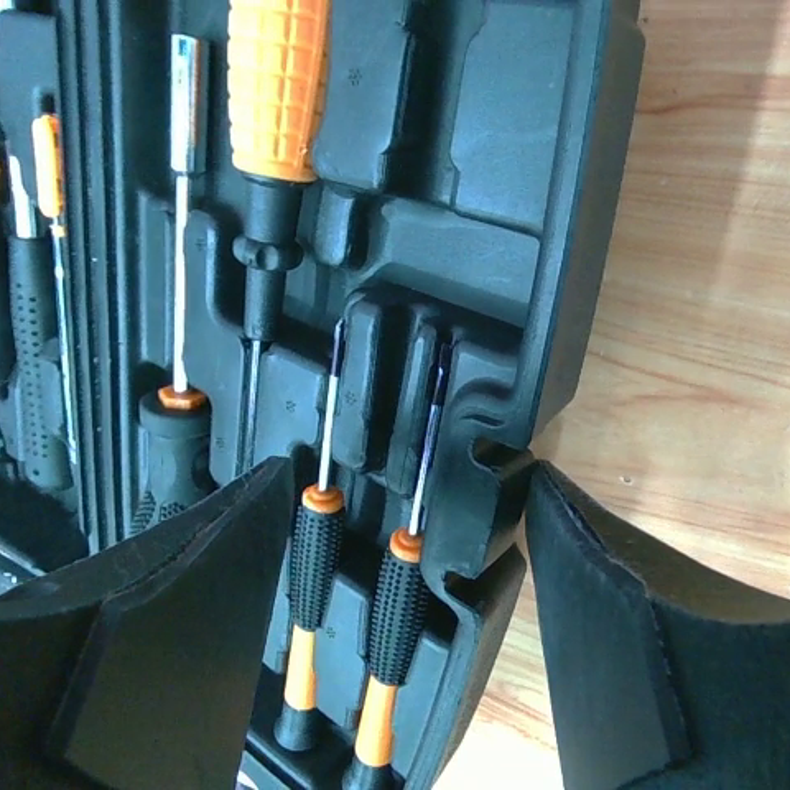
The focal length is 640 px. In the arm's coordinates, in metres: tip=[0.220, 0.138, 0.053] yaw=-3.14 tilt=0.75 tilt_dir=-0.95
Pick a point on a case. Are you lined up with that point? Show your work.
Case: at (473, 140)
Going straight down, the gripper lands at: (407, 473)
Gap right in the picture ≈ 0.015 m
Gap up in the picture ≈ 0.072 m
Picture right, in the arm's axes = (cos(yaw), sin(yaw)) = (cos(-3.14), sin(-3.14)) = (-1.000, -0.002)
Picture up, in the arm's axes = (-sin(yaw), cos(yaw)) = (0.002, -1.000)
Move = gap right × picture right + gap up × picture up = 0.015 × (-1.000, -0.002) + 0.072 × (0.002, -1.000) = (-0.015, -0.072) m
Target = tip + move = (0.220, 0.138) + (-0.015, -0.072) = (0.205, 0.066) m
Length of the move = √((-0.015)² + (-0.072)²) = 0.074 m
Lined up (within 0.02 m)? 0.074 ≥ 0.02, so no
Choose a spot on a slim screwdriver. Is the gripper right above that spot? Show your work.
Slim screwdriver: at (323, 511)
Going straight down, the gripper lands at: (407, 473)
Gap right in the picture ≈ -0.026 m
Gap up in the picture ≈ -0.017 m
Picture right, in the arm's axes = (cos(yaw), sin(yaw)) = (cos(-3.14), sin(-3.14)) = (-1.000, -0.002)
Picture up, in the arm's axes = (-sin(yaw), cos(yaw)) = (0.002, -1.000)
Move = gap right × picture right + gap up × picture up = -0.026 × (-1.000, -0.002) + (-0.017) × (0.002, -1.000) = (0.026, 0.017) m
Target = tip + move = (0.220, 0.138) + (0.026, 0.017) = (0.246, 0.155) m
Length of the move = √(0.026² + 0.017²) = 0.031 m
Lined up (within 0.02 m)? 0.031 ≥ 0.02, so no
